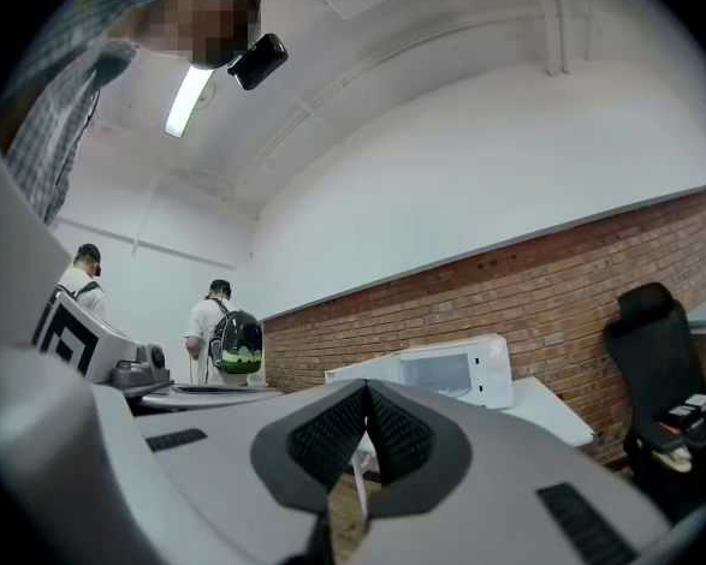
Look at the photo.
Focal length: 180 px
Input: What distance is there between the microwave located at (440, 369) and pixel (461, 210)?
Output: 88 cm
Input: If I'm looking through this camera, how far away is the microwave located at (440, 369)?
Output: 84 cm
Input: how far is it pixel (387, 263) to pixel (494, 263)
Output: 63 cm
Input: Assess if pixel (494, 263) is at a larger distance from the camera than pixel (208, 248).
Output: no
